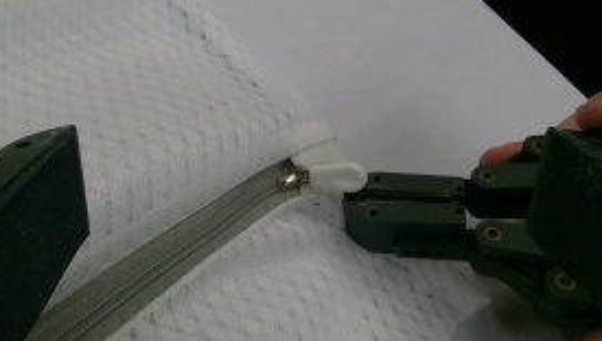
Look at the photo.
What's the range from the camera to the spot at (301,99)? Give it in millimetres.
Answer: Approx. 209mm
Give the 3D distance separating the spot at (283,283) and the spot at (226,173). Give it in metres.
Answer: Approx. 0.041m
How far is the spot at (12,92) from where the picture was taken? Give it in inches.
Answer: Approx. 5.6in
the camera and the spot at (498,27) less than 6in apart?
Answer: Nope
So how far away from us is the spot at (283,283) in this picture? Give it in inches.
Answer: Approx. 6.1in
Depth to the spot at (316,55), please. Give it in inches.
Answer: Approx. 9.2in
